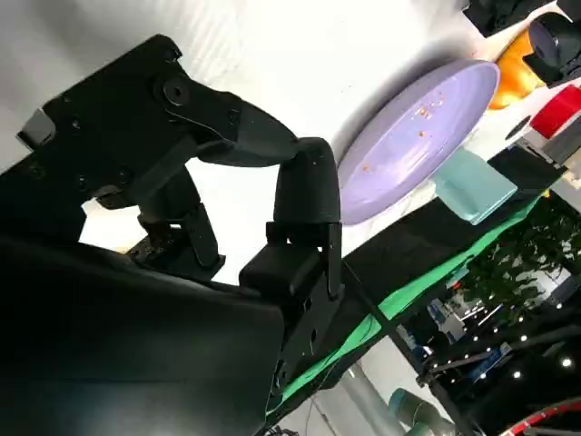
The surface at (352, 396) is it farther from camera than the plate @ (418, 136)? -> Yep
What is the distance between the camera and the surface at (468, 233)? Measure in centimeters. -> 99.3 cm
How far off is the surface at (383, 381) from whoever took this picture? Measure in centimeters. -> 159.9 cm
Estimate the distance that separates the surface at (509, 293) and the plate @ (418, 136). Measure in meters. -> 4.210 m
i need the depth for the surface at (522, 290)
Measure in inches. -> 152.4 in
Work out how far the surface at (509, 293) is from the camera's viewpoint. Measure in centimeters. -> 382.7 cm
